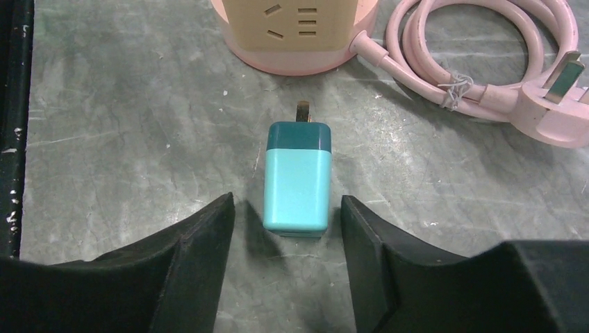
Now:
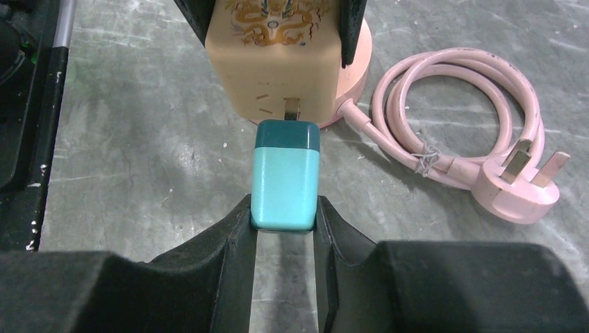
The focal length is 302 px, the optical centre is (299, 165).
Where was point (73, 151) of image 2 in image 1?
[52, 111]
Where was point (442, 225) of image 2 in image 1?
[474, 162]
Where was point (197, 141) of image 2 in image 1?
[193, 91]
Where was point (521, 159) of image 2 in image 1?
[573, 72]
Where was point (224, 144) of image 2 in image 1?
[224, 92]
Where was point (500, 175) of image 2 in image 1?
[544, 96]
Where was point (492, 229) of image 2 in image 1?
[529, 162]
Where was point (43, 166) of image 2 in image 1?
[17, 130]
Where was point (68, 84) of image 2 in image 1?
[37, 38]
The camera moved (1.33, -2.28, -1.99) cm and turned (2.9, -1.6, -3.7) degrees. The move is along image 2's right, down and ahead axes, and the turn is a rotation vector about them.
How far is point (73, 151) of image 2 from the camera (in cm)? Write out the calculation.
Same point in image 1: (52, 111)
Lens distortion: small
Without the rotation = (52, 111) rotated by (-2.9, 1.6, 3.7) degrees = (71, 113)
Disparity in y = 113 − 151 = -38 px
Pixels from centre = 113 − 165 = -52 px
Depth = (focal length × move down − pixels from centre × move ahead) / disparity = (302 × (-2.28) − (-52) × (-1.99)) / (-38) = (-688.56 − 103.48) / (-38) = -792.04 / (-38) = 20.8 cm
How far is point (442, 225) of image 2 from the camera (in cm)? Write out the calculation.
Same point in image 1: (474, 162)
Lens distortion: small
Without the rotation = (474, 162) rotated by (-2.9, 1.6, 3.7) degrees = (485, 189)
Disparity in x = 485 − 442 = 43 px
Pixels from centre = 485 − 299 = 186 px
Depth = (focal length × move right − pixels from centre × move ahead) / disparity = (302 × 1.33 − 186 × (-1.99)) / 43 = (401.66 − (-370.14)) / 43 = 771.8 / 43 = 17.9 cm
